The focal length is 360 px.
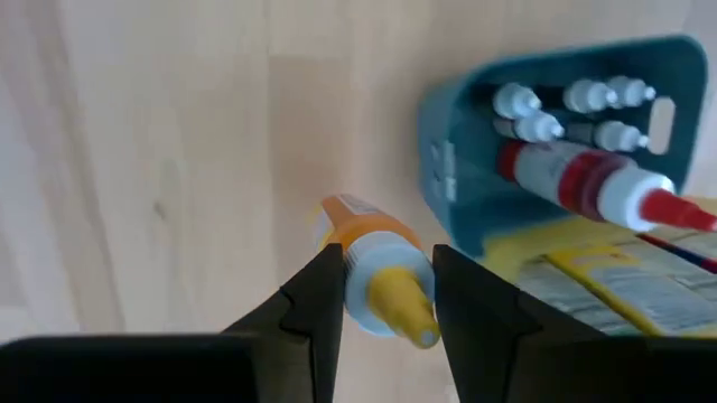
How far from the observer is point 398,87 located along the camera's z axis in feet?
0.717

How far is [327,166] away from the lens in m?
0.223

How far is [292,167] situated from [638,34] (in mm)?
248

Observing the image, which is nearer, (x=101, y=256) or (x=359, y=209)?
(x=359, y=209)

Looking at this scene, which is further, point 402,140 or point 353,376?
point 353,376

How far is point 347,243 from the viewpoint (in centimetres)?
10.8

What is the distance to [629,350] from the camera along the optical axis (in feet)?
0.126

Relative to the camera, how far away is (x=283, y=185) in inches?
8.70

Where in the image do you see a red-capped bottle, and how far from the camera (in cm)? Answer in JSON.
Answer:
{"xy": [594, 185], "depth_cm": 17.5}

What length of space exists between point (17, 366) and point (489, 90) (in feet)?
0.792

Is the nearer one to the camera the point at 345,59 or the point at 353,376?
the point at 345,59

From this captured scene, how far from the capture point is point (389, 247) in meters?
0.100

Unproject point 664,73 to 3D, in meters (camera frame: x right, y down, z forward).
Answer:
(0.177, -0.073, 0.207)

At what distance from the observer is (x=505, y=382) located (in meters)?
0.064

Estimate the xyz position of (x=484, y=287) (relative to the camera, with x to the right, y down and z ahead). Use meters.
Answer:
(0.027, 0.018, 0.077)

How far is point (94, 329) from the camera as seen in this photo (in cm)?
22.2

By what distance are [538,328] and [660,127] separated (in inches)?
10.94

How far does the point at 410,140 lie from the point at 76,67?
183 mm
